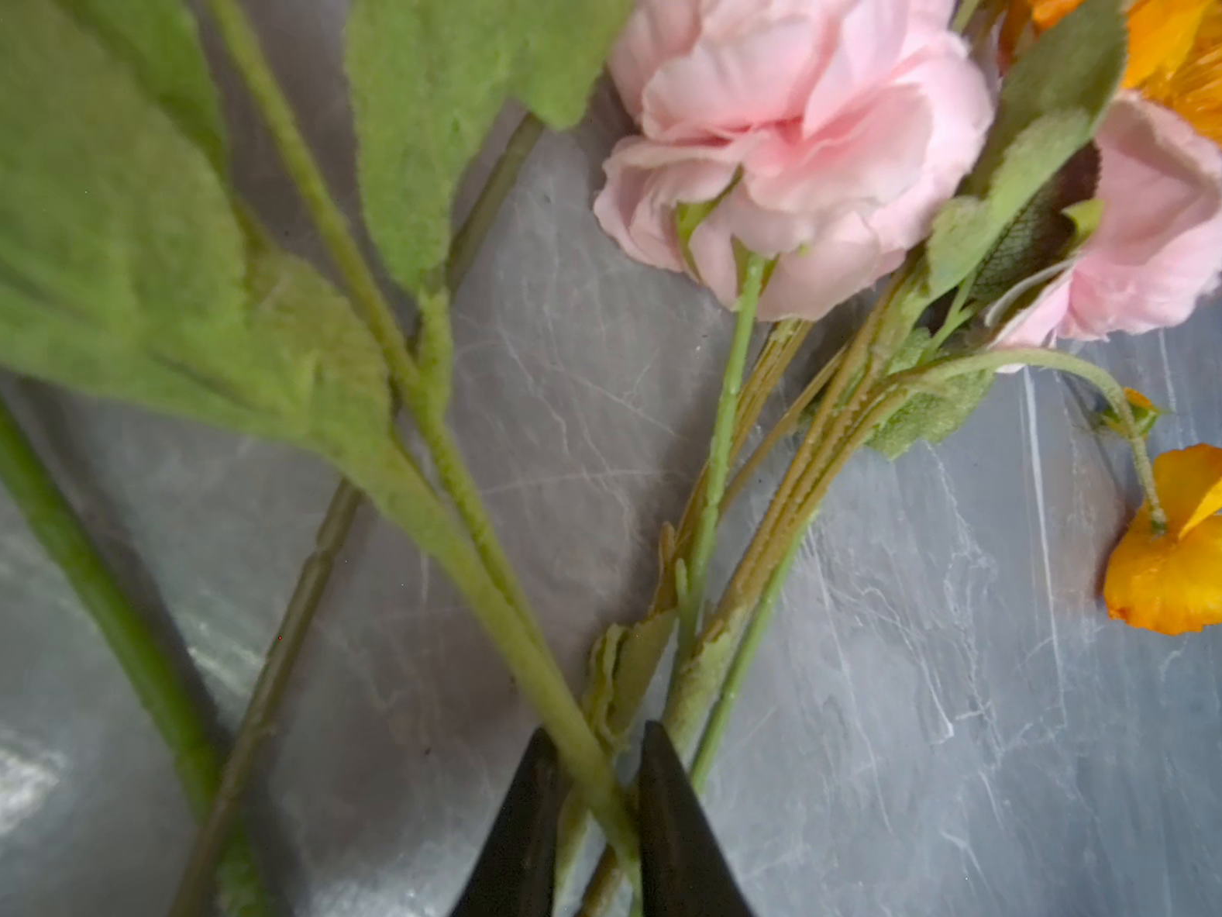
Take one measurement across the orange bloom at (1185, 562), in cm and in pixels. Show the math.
Real size ≈ 6.8 cm
Opposite edges: (1182, 448), (1188, 632)
Size in the image = √((1188 − 1182)² + (632 − 448)²) = 184 px
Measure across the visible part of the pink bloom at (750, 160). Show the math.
Real size ≈ 7.2 cm
Opposite edges: (607, 160), (973, 160)
Size in the image = 973 − 607 = 366 px
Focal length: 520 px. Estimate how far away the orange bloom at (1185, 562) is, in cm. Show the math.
Distance = focal length × real size ÷ size in the image = 520 × 6.8 ÷ 184 = 19.2 cm
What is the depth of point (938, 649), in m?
0.17
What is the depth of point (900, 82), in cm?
9.0
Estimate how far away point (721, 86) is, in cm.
8.7
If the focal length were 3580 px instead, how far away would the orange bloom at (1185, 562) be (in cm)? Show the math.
Distance = focal length × real size ÷ size in the image = 3580 × 6.8 ÷ 184 = 132.3 cm
